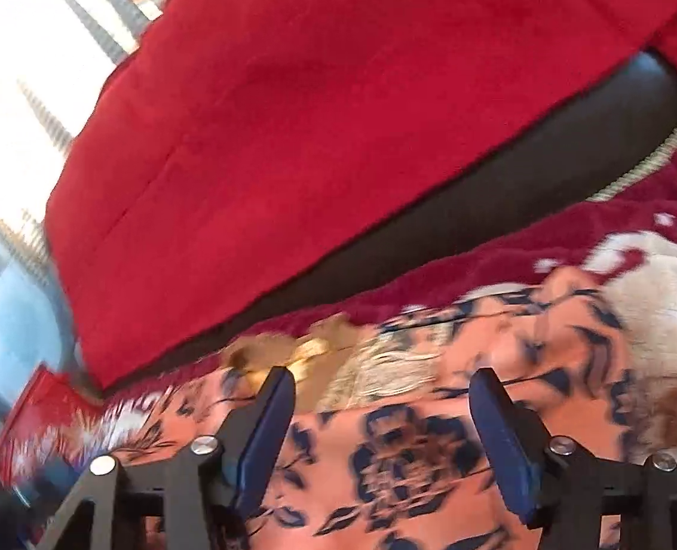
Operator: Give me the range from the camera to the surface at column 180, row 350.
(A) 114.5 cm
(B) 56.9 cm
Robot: (B)
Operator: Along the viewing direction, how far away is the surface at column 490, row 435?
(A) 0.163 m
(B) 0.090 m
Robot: (B)
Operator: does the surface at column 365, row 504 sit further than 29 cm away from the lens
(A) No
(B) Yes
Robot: (A)
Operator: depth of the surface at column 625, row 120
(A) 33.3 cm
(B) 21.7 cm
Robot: (B)
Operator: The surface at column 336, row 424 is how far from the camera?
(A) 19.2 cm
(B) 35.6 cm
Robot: (A)
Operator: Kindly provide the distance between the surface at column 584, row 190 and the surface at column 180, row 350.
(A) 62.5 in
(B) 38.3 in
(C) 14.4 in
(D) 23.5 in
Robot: (D)
